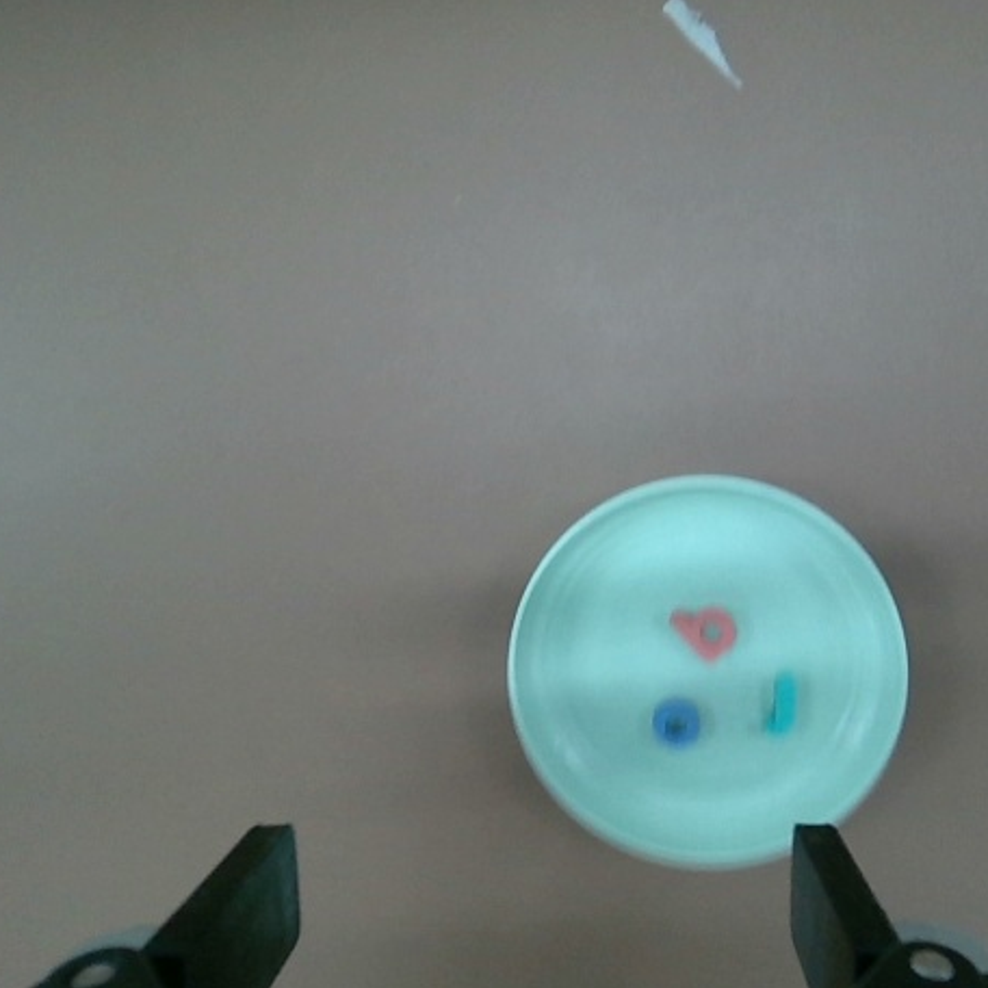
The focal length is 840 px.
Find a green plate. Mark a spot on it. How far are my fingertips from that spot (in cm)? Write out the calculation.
Where the fingertips would meet: at (547, 842), depth ≈ 16.4 cm
Green plate: at (707, 661), depth ≈ 43.6 cm
Forward = object depth − fingertip depth = 43.6 − 16.4 = 27.2 cm
Right of the fingertips ≈ 6.6 cm
Down from the fingertips ≈ 0.9 cm
Straight-line distance = √(forward² + right² + down²) = √(27.2² + 6.6² + 0.9²) = 28.0 cm
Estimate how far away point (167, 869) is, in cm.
48.1
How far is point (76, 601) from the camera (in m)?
0.47
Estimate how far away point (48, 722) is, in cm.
47.6
